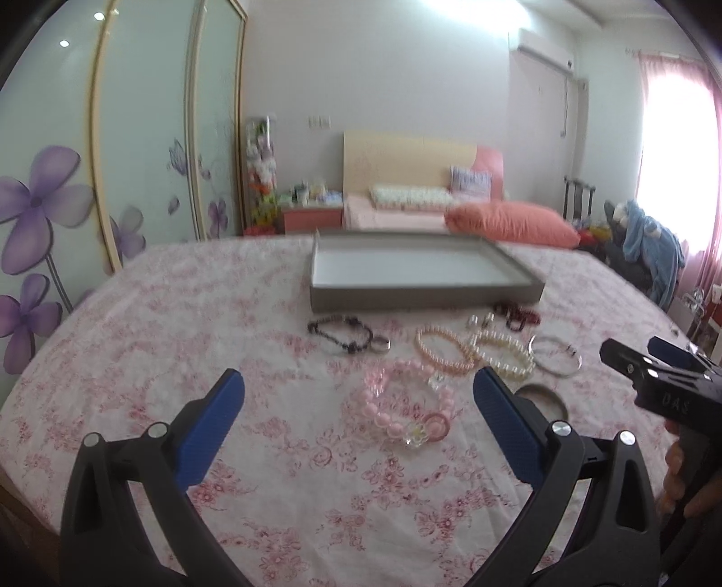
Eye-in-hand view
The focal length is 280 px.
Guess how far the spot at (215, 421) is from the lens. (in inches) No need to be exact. 3
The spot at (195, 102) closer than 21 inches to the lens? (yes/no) No.
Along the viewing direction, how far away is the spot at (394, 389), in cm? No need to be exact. 22
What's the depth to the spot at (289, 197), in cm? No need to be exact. 208
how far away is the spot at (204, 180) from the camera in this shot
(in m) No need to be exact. 1.42
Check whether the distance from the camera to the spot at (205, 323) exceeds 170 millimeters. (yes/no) Yes.
